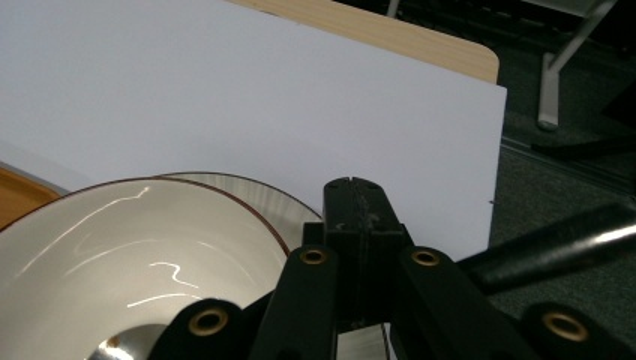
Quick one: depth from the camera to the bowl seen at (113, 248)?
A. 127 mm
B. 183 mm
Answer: A
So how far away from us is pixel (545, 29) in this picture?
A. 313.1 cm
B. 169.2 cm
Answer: B
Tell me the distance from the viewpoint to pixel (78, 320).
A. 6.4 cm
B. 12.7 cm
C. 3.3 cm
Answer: B
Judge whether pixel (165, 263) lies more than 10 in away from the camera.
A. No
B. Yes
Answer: A
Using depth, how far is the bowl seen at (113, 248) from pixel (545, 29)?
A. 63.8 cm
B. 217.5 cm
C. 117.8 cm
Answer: B
